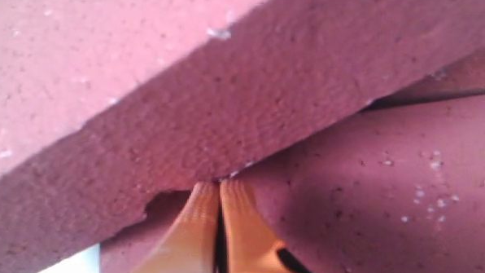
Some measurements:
the brick at 375,200 side relative to gripper (left/right): right
forward distance from the gripper tips along the gripper's axis to the brick at 375,200: 1.5 cm
